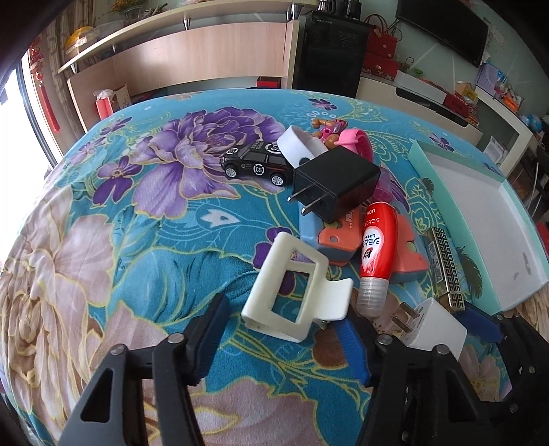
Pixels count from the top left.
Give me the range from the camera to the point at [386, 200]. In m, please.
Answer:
0.154 meters
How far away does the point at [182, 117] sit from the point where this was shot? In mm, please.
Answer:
251 millimeters
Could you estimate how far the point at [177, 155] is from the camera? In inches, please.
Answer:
7.7 inches
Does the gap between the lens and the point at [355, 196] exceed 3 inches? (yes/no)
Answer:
yes
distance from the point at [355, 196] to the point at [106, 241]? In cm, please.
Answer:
20.2 centimeters
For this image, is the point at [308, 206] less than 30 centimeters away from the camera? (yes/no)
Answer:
yes
